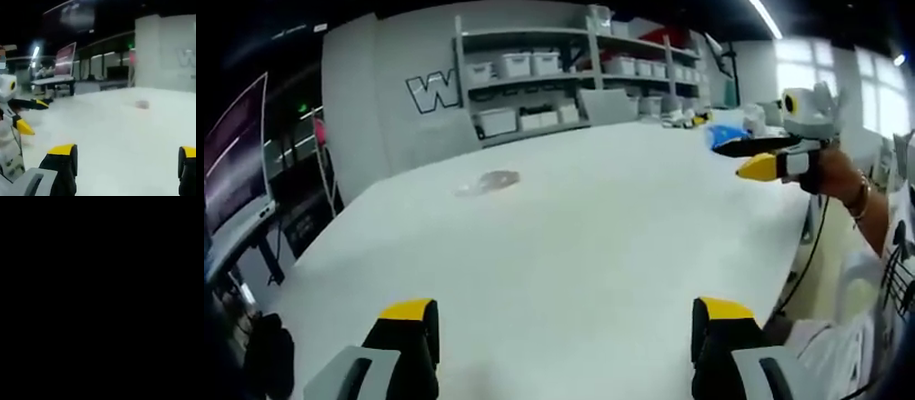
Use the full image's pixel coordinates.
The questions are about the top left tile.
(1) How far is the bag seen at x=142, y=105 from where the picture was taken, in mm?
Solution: approximately 475 millimeters
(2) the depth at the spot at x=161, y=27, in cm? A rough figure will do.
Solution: approximately 225 centimeters
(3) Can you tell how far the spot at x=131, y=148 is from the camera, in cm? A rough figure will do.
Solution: approximately 20 centimeters
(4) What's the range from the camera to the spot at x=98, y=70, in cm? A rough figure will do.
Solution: approximately 446 centimeters
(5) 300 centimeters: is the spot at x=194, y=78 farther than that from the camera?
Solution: no
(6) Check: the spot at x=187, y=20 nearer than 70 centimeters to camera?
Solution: no
